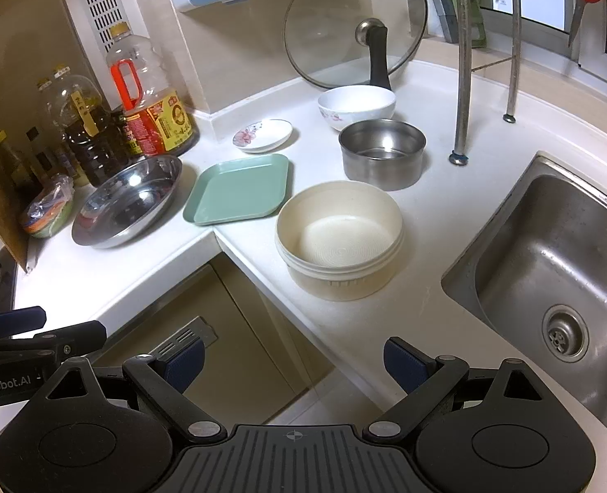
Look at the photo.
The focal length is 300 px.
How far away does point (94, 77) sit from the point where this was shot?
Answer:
48.9 cm
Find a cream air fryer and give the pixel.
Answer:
no cream air fryer in view
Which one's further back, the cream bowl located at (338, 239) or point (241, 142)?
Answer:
point (241, 142)
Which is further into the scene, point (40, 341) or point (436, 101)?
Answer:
point (436, 101)
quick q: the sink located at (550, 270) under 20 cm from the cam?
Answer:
no
